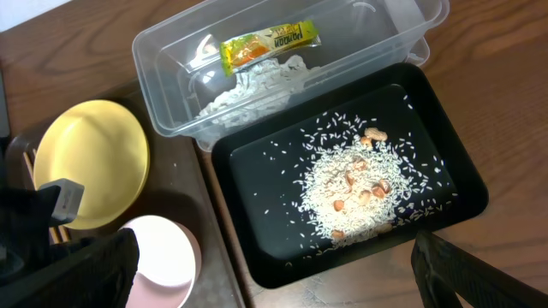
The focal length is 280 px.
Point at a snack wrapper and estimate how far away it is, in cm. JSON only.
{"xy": [248, 48], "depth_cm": 36.8}
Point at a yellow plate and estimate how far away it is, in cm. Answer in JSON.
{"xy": [92, 153], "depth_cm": 41.5}
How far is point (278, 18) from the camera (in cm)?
37.4
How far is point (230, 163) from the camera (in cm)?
37.6
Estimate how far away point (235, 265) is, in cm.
35.7
